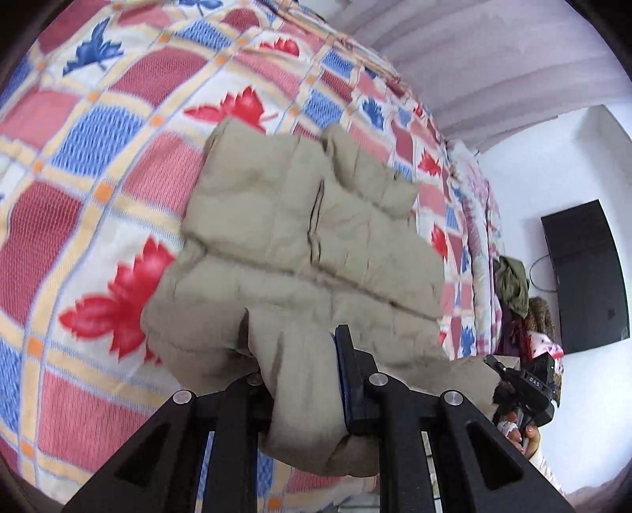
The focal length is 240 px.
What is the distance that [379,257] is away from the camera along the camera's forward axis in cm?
39.1

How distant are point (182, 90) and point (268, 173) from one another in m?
0.195

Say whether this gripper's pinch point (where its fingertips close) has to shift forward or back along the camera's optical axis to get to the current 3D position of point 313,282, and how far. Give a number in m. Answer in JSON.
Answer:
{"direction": "forward", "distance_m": 0.179}

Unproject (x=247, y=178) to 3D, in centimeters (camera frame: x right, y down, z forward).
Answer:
(-8.2, -10.7, 26.4)

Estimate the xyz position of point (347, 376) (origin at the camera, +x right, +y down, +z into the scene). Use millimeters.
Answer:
(11, 39, 84)

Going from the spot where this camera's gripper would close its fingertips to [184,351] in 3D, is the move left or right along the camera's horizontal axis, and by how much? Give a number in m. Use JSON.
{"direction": "left", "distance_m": 0.072}

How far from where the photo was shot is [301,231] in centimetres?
29.9

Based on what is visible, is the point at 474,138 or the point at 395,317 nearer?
the point at 395,317

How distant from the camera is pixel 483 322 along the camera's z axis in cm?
73.3

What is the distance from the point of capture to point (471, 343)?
0.704 m

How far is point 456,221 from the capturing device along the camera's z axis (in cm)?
78.8

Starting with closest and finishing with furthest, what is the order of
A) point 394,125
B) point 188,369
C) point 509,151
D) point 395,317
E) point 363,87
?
point 188,369, point 395,317, point 363,87, point 394,125, point 509,151

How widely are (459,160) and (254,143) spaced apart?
1142mm

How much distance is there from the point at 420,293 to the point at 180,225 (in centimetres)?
43.2

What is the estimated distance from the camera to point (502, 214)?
1.073m

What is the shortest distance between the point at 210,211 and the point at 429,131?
97.9 cm

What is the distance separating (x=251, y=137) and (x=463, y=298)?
0.790 m

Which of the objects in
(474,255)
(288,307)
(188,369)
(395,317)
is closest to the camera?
(188,369)

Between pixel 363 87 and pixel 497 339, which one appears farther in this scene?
pixel 497 339

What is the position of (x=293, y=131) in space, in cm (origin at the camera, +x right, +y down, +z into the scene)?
(-4.5, -25.1, 38.9)

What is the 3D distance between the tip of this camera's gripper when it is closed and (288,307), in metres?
0.143

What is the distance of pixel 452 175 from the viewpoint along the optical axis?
0.970 m

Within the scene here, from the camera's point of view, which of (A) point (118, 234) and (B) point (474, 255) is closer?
(A) point (118, 234)

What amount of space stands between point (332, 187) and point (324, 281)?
139 mm

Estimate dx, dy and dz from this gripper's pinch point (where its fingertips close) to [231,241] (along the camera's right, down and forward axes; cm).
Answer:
(-9.0, -6.4, 11.2)

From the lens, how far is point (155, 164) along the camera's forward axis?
211 mm

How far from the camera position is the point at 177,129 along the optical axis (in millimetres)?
233
